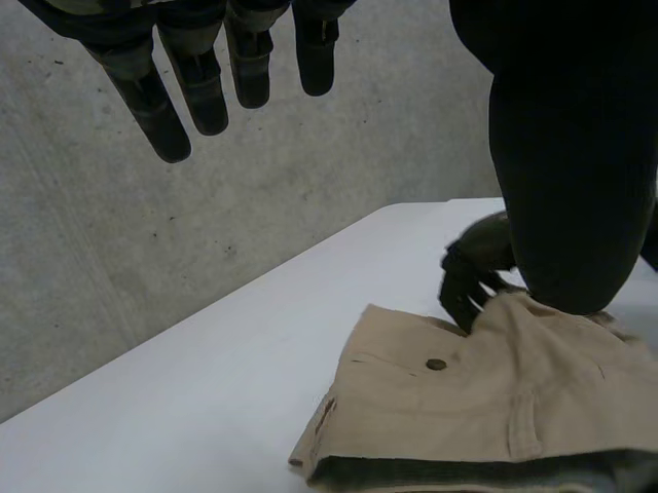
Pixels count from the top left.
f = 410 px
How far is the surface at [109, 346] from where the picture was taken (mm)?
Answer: 624 millimetres
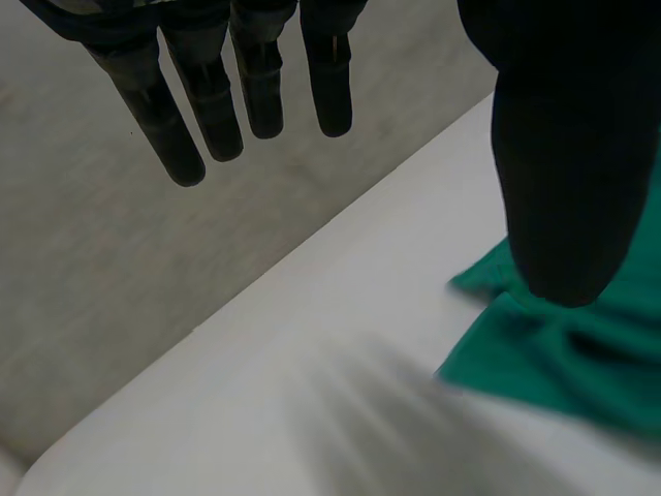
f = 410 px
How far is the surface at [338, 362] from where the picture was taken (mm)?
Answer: 335 millimetres
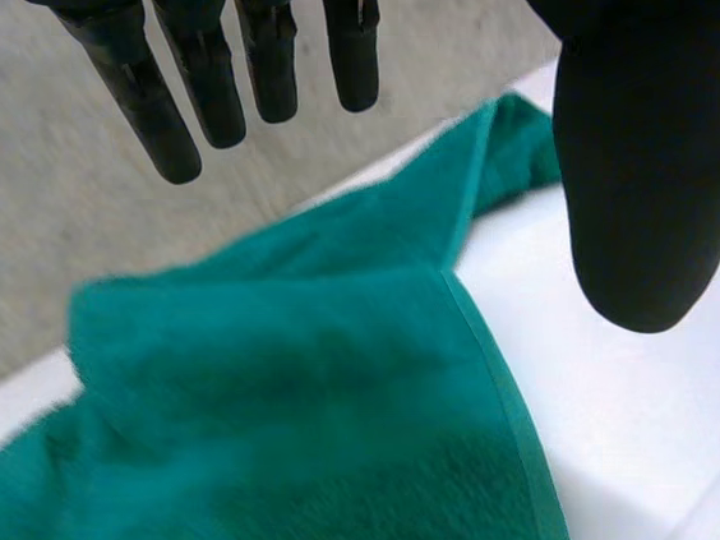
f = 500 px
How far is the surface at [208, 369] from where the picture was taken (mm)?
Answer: 227 millimetres
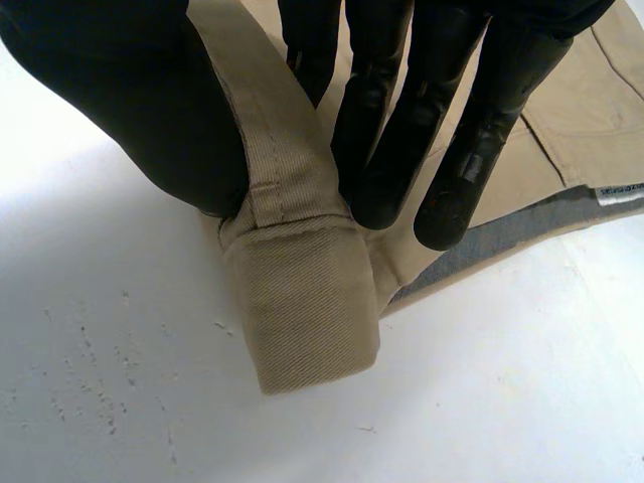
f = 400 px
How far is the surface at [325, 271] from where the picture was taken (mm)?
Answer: 105 millimetres
